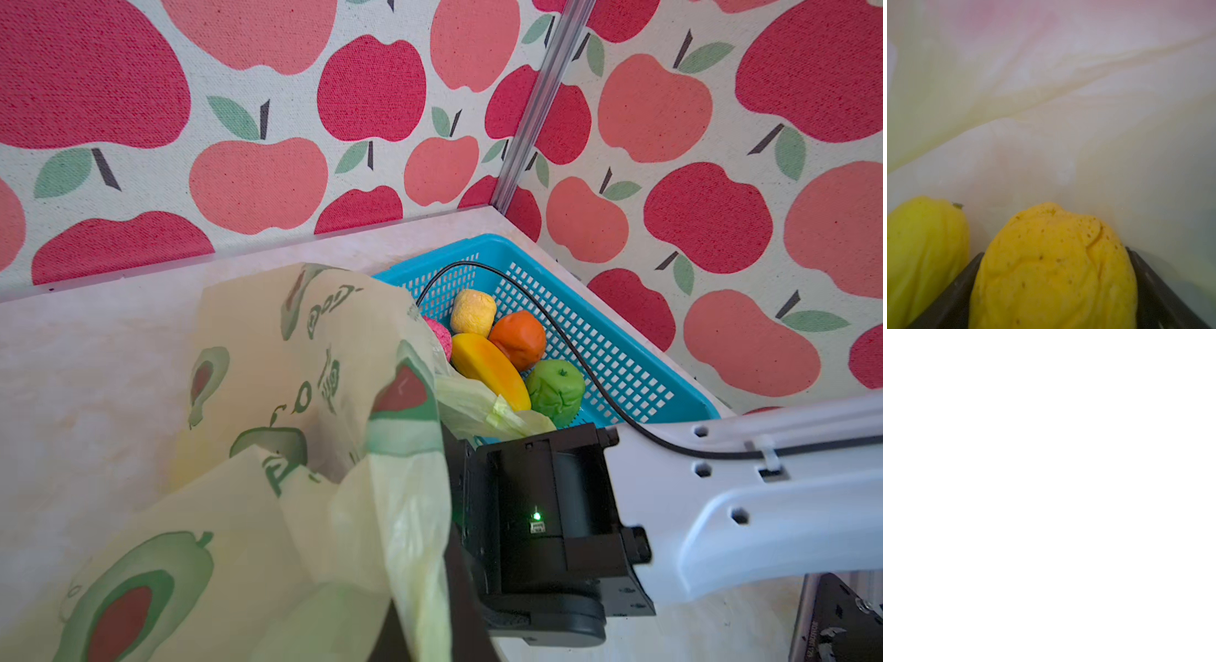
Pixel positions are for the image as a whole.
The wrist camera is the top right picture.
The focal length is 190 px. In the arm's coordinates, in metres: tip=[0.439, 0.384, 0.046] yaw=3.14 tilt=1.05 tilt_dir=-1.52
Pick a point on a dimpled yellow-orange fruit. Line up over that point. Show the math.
Dimpled yellow-orange fruit: at (1054, 278)
Spot straight below the gripper: (1053, 263)
Gap right in the image: about 0.003 m
Gap up in the image: about -0.007 m
Image right, in the arm's axes = (cos(yaw), sin(yaw)) = (cos(3.14), sin(3.14)) = (-1.000, 0.002)
Image up, in the arm's axes = (-sin(yaw), cos(yaw)) = (-0.002, -1.000)
Move = gap right * image right + gap up * image up = 0.003 * (-1.000, 0.002) + (-0.007) * (-0.002, -1.000) = (-0.003, 0.007) m
New position = tip + move = (0.439, 0.384) + (-0.003, 0.007) = (0.436, 0.391) m
Length of the move = sqrt((-0.003)^2 + 0.007^2) = 0.008 m
Lined up to begin with (within 0.02 m)? 0.008 < 0.02, so yes
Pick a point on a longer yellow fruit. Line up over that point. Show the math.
Longer yellow fruit: at (904, 256)
Spot straight below the gripper: (1053, 263)
Gap right in the image: about -0.067 m
Gap up in the image: about 0.002 m
Image right, in the arm's axes = (cos(yaw), sin(yaw)) = (cos(3.14), sin(3.14)) = (-1.000, 0.002)
Image up, in the arm's axes = (-sin(yaw), cos(yaw)) = (-0.002, -1.000)
Move = gap right * image right + gap up * image up = -0.067 * (-1.000, 0.002) + 0.002 * (-0.002, -1.000) = (0.067, -0.002) m
New position = tip + move = (0.439, 0.384) + (0.067, -0.002) = (0.506, 0.382) m
Length of the move = sqrt(0.067^2 + (-0.002)^2) = 0.067 m
Lined up to begin with (within 0.02 m)? 0.067 >= 0.02, so no
